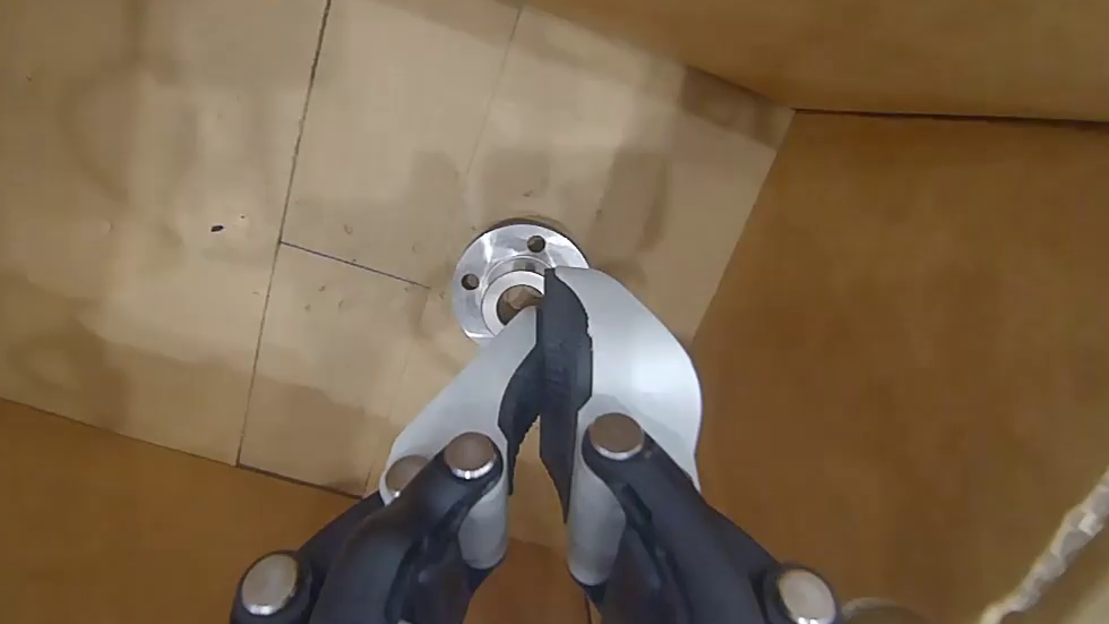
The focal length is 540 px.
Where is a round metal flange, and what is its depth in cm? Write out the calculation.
Position in the image: (497, 274)
Endpoints: (454, 310), (559, 232)
Span in pixels = sqrt((559 - 454)^2 + (310 - 232)^2) = 131 px
Real span ≈ 5.1 cm
Distance from the camera = focal length * real span / span in pixels = 540 * 5.1 / 131 = 21.0 cm
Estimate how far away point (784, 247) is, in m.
0.185
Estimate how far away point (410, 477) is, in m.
0.084
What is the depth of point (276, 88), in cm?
18.9
